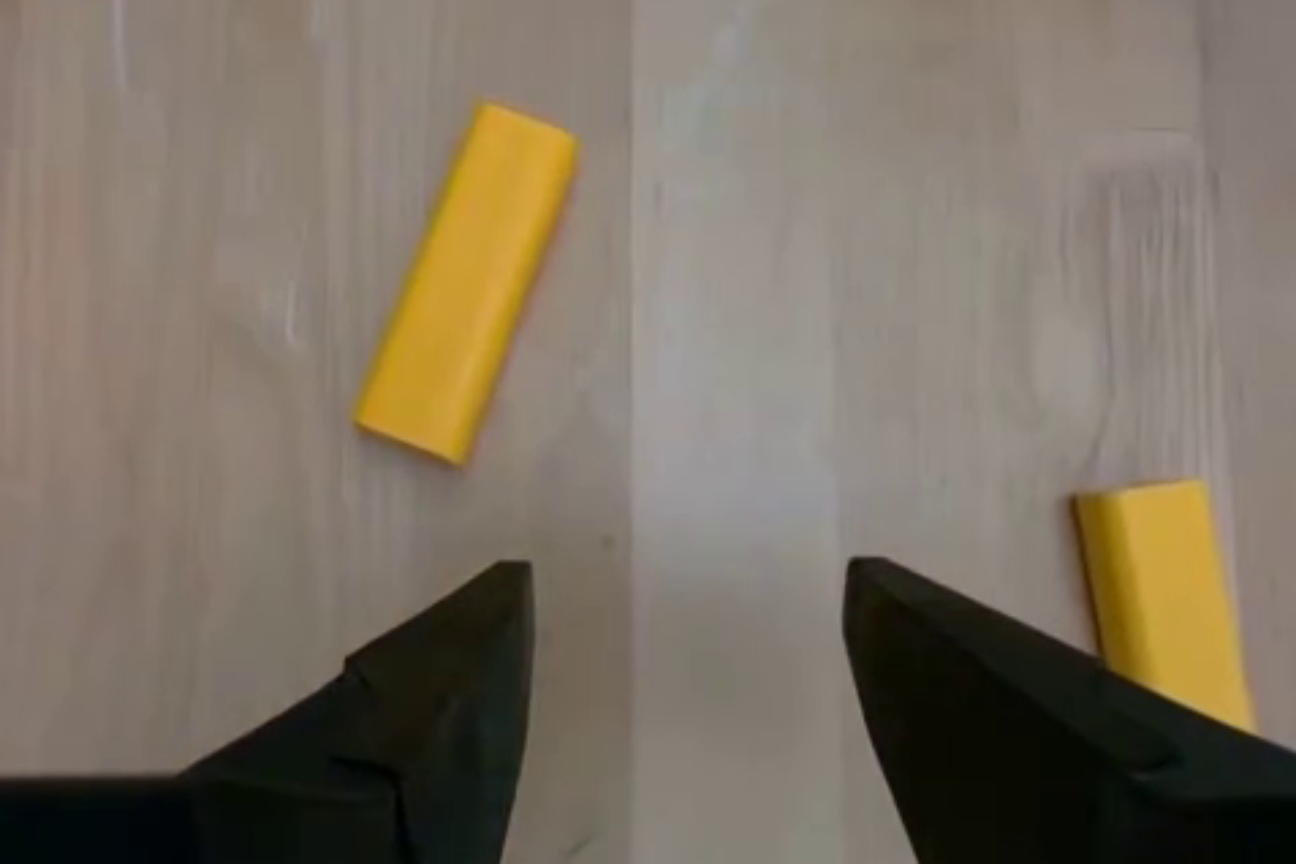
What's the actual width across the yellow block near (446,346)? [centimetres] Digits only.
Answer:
2.3
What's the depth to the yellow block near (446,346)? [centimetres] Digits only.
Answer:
18.2
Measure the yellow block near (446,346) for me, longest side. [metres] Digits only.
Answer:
0.074
